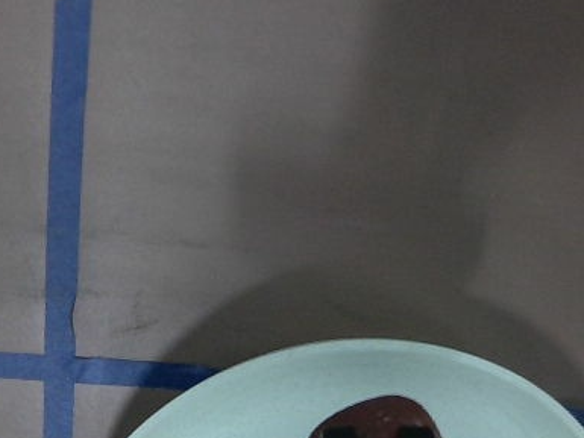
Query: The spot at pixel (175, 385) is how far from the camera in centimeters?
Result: 24.9 centimetres.
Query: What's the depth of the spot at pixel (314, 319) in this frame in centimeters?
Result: 24.3 centimetres.
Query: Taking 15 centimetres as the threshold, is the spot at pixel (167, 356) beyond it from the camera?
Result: Yes.
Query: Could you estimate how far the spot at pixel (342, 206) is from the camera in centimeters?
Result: 23.1 centimetres.
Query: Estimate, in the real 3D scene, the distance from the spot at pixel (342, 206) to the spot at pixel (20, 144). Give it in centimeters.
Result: 10.3 centimetres.
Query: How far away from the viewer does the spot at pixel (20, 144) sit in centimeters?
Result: 22.2 centimetres.
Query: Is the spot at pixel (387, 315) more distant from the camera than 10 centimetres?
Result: Yes.
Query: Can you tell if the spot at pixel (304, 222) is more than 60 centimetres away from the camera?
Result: No.
